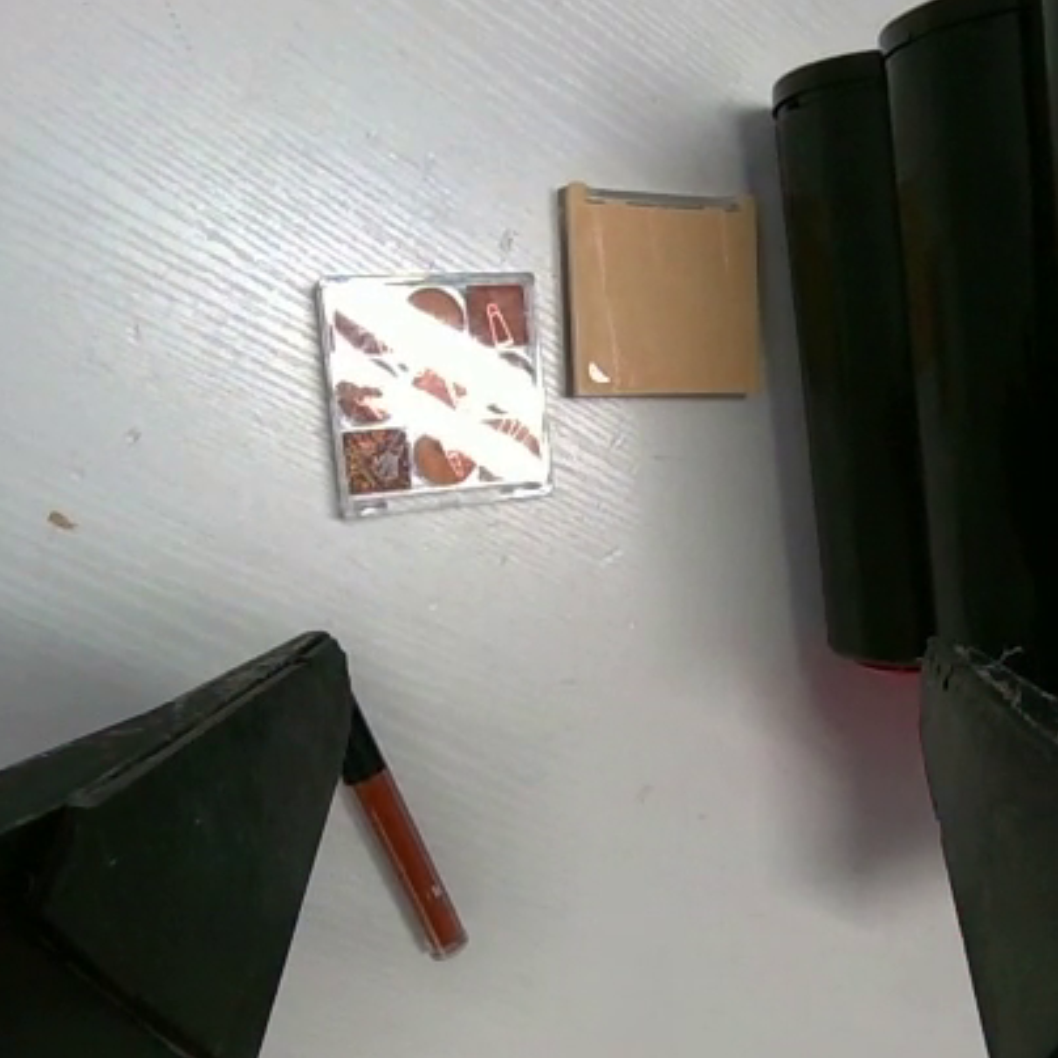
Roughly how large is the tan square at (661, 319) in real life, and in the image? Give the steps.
Physical size ≈ 6.5 cm
Opposite edges: (661, 197), (661, 394)
Size in pixels = 394 - 197 = 197 px
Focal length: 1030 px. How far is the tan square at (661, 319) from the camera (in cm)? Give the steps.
Depth = focal length * physical size / size in pixels = 1030 * 6.5 / 197 = 34.0 cm
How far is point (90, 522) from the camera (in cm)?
28.2
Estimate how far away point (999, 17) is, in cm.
26.2
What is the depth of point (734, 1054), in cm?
38.3
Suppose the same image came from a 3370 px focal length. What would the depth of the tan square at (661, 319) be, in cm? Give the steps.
Depth = focal length * physical size / size in pixels = 3370 * 6.5 / 197 = 111.2 cm
